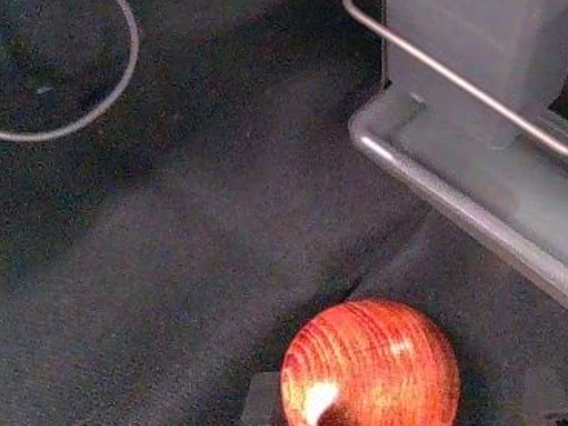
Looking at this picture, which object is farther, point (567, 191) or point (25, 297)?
point (25, 297)

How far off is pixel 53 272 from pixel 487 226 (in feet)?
0.594

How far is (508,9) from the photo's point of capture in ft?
0.543

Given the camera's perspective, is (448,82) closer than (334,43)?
Yes

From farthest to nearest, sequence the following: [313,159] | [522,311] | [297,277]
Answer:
[313,159] > [297,277] > [522,311]

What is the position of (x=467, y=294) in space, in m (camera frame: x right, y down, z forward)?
(0.073, 0.033, 0.238)

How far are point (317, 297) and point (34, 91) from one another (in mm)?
188

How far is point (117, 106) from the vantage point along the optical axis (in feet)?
1.026

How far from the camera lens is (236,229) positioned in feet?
0.882

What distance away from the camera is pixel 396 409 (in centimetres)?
19.5

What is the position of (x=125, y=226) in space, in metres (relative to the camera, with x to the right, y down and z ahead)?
(-0.068, 0.006, 0.277)

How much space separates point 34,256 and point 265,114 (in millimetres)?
120

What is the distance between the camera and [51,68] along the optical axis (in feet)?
1.086

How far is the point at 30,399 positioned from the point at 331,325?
11.9 cm

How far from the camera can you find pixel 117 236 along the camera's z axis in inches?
10.84

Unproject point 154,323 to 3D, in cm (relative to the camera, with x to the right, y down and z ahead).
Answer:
(-5.0, 4.4, 25.3)

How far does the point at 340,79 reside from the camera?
305mm

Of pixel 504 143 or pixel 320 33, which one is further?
pixel 320 33

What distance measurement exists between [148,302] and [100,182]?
0.067 metres

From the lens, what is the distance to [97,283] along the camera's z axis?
0.265 meters

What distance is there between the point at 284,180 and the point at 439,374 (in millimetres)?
116

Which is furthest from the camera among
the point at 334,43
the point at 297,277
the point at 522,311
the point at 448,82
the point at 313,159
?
the point at 334,43

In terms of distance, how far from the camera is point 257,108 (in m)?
0.302
